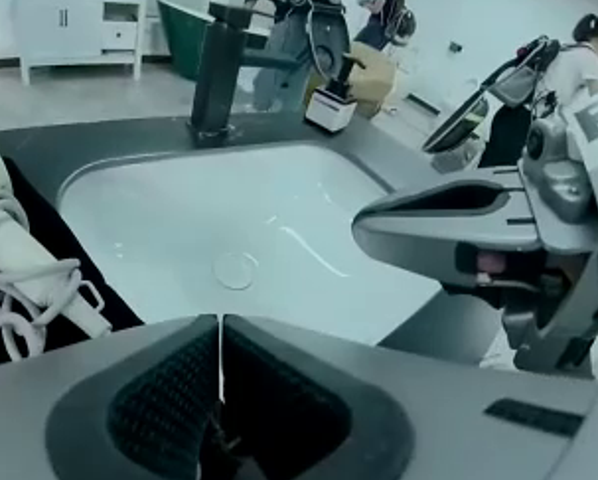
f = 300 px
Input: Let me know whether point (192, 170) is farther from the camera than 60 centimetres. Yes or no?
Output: no
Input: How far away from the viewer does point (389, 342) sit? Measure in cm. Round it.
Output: 29 centimetres
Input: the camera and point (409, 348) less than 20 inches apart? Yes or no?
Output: yes
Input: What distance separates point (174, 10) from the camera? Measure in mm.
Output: 1745 millimetres
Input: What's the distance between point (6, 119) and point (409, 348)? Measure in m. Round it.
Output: 2.18 metres
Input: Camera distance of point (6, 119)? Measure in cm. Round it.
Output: 115 centimetres
